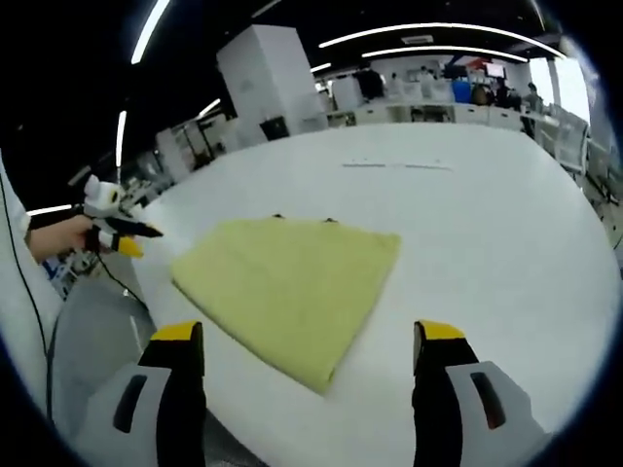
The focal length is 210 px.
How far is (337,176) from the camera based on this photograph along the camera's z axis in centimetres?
49.4

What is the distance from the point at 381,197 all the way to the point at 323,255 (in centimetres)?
16.6

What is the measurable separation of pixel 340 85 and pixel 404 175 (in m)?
2.323

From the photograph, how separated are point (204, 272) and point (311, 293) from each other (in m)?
0.207

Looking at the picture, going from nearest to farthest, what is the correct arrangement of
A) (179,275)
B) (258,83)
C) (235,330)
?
(235,330), (179,275), (258,83)

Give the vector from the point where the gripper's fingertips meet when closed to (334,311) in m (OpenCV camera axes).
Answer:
(0.016, 0.025, 0.075)

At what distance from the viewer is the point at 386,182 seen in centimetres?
39.6

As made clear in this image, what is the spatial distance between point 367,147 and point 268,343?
0.644m

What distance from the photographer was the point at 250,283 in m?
0.277

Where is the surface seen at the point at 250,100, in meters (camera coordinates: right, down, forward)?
(-0.912, -2.121, 2.691)

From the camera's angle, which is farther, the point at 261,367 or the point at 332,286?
the point at 332,286

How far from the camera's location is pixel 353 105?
6.943ft

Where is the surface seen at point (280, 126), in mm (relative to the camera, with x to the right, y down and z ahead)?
(-385, -1511, 2612)

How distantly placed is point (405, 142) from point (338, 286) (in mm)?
583

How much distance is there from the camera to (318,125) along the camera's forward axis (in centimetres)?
302.6

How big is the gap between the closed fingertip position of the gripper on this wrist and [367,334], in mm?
74

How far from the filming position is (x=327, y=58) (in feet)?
17.065

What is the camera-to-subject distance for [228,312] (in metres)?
0.243

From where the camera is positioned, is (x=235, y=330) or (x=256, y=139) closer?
(x=235, y=330)

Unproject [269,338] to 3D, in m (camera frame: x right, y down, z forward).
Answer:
(-0.042, 0.111, 0.199)

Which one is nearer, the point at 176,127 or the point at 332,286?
the point at 332,286

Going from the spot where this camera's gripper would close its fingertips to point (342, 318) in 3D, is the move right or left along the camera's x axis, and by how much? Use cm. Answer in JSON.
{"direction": "right", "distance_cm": 2.2}

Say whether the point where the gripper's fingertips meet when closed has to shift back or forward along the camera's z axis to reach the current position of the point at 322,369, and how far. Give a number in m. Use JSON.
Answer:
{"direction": "forward", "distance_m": 0.027}

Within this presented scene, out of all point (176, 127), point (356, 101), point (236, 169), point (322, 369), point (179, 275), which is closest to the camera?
point (322, 369)

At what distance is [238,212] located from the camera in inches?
19.70

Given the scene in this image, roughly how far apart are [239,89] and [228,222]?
3.324 metres

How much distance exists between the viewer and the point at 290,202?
17.72 inches
